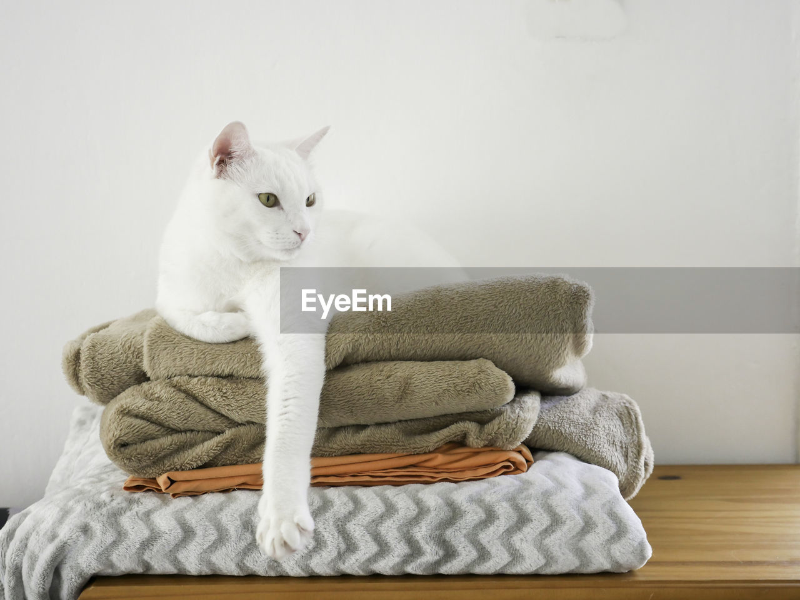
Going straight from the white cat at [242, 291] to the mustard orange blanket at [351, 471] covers 19.2 cm.
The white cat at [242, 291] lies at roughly 71.9 cm from the camera.
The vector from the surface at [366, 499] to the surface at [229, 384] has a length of 15.4 cm.
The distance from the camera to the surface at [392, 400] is 66.0 cm.
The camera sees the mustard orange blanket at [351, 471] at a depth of 67.8 cm.
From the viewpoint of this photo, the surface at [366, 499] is 64.8 cm away.
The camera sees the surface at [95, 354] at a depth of 69.3 cm.
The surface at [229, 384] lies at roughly 67.8 cm from the camera.
